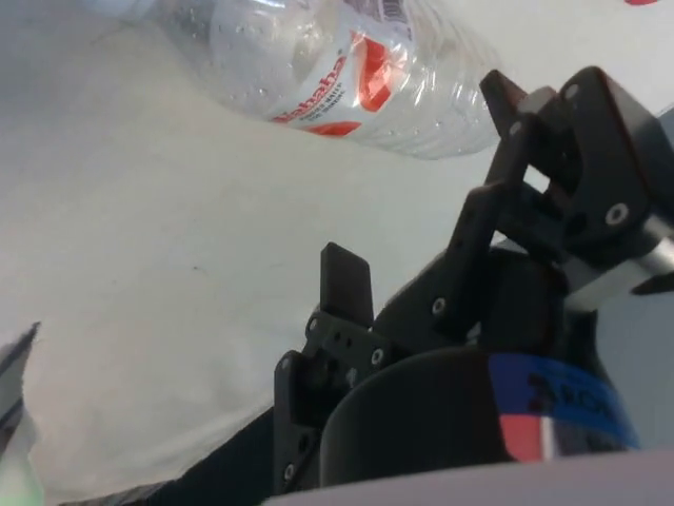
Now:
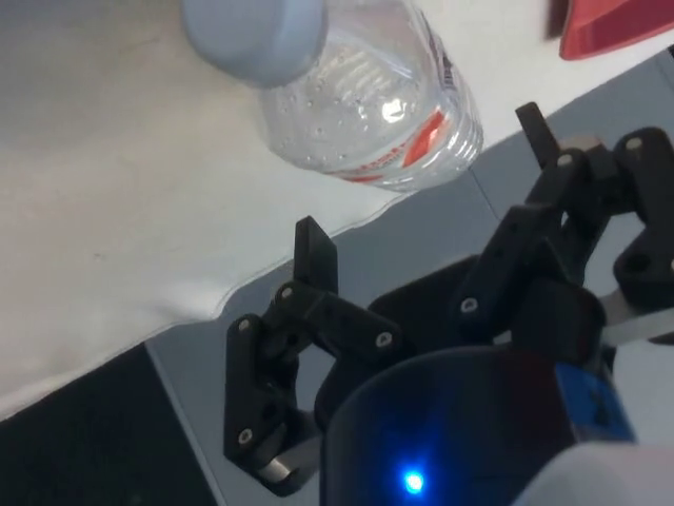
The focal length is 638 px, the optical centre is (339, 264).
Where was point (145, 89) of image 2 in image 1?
[136, 80]
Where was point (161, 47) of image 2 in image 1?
[126, 35]
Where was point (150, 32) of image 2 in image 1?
[105, 20]
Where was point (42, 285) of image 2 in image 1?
[156, 299]
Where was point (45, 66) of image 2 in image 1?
[29, 62]
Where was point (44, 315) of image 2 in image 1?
[178, 336]
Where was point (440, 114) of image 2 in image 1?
[374, 42]
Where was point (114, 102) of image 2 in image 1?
[113, 96]
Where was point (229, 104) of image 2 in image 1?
hidden
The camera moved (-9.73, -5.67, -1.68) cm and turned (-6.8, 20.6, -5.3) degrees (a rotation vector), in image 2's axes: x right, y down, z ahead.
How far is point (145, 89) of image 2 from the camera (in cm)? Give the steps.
Match in image 1: (136, 80)
Lens distortion: small
Corrected for the turn = (136, 80) rotated by (6.8, -20.6, 5.3) degrees = (-155, -92)
Parallax in x = -155 - 145 = -300 px
Pixels from centre = -155 - 339 = -494 px
Depth = (focal length * move right - pixels from centre * move ahead) / parallax = (638 * (-9.73) - (-494) * (-1.68)) / (-300) = (-6207.74 - 829.92) / (-300) = -7037.66 / (-300) = 23.5 cm
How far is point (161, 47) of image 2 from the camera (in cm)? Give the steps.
Match in image 1: (126, 35)
Lens distortion: small
Corrected for the turn = (126, 35) rotated by (6.8, -20.6, 5.3) degrees = (-169, -156)
Parallax in x = -169 - 161 = -330 px
Pixels from centre = -169 - 339 = -508 px
Depth = (focal length * move right - pixels from centre * move ahead) / parallax = (638 * (-9.73) - (-508) * (-1.68)) / (-330) = (-6207.74 - 853.44) / (-330) = -7061.18 / (-330) = 21.4 cm
